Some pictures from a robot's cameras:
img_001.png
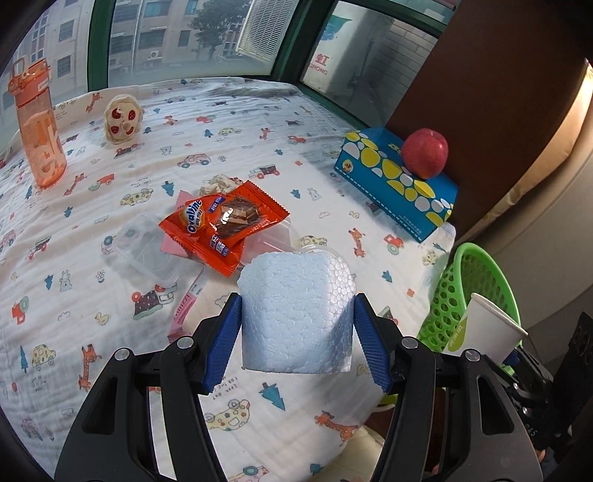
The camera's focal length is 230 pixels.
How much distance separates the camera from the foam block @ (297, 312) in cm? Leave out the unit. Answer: 10.5
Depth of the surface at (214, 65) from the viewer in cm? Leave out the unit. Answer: 50.8
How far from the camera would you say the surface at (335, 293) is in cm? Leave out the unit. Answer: 11.2
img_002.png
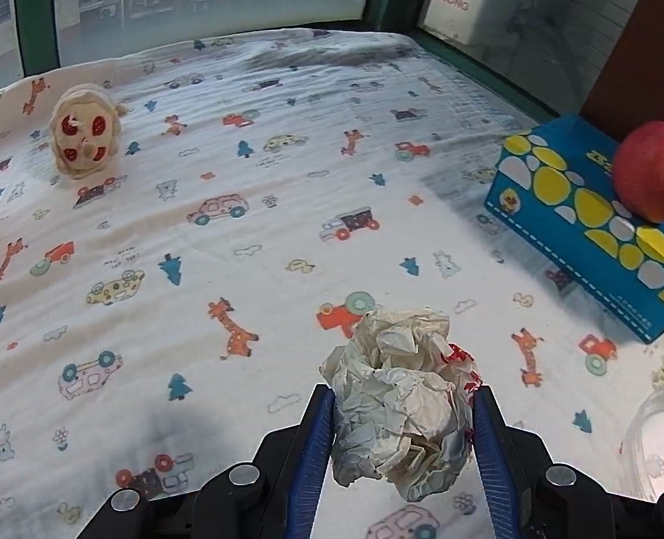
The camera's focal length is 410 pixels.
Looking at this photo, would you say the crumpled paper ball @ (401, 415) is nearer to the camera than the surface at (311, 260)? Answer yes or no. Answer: yes
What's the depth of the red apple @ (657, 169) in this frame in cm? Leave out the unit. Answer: 23.5
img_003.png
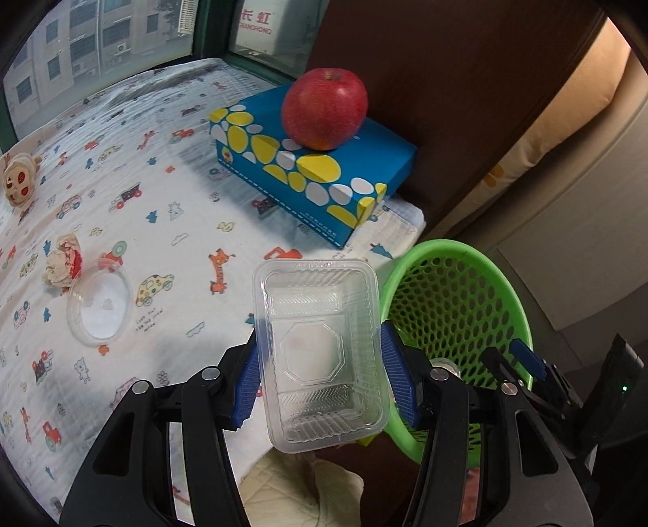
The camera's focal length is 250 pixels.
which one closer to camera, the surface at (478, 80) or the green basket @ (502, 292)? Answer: surface at (478, 80)
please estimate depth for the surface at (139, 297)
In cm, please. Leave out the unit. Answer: 20.6
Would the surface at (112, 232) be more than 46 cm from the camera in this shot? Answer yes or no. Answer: no
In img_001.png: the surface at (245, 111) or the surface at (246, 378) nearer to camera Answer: surface at (246, 378)
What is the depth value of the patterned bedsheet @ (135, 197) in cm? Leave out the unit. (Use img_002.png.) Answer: 35.2
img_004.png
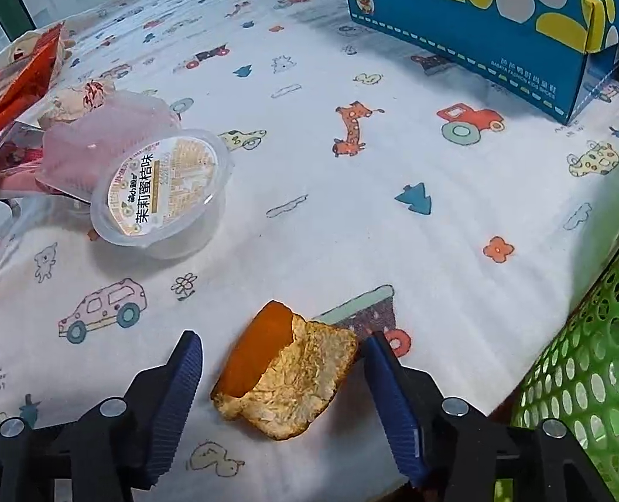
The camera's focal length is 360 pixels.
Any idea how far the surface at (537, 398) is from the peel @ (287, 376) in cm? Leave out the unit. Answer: 20.4
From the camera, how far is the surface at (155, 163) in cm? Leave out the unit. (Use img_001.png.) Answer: 29.5
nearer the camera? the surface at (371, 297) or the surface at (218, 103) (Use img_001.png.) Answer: surface at (371, 297)
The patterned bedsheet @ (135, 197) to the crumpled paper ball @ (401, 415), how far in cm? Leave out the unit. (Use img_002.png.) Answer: 33.7
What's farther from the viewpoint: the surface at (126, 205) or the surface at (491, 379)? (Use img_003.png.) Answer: surface at (491, 379)
